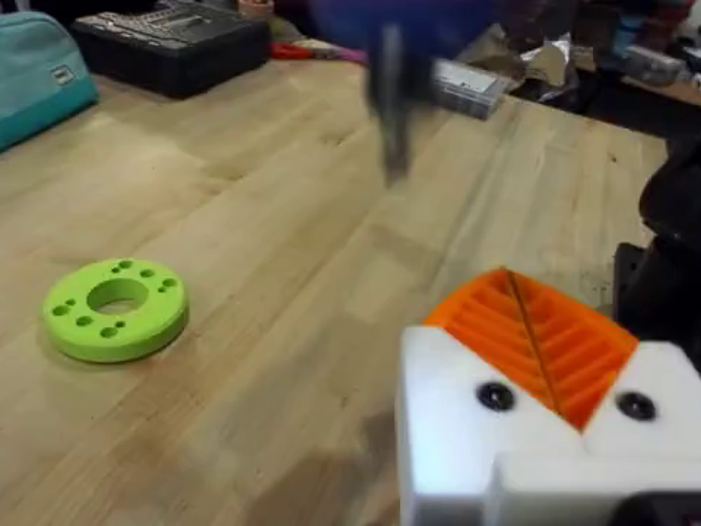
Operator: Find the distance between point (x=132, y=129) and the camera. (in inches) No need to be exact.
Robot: approximately 24 inches
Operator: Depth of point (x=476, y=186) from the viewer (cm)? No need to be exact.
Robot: approximately 61 centimeters
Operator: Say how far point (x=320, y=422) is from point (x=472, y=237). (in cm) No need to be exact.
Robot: approximately 27 centimeters
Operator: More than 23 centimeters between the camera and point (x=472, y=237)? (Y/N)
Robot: Y
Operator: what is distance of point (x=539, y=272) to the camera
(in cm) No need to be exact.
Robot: approximately 49 centimeters
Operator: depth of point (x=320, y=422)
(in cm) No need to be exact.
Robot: approximately 33 centimeters
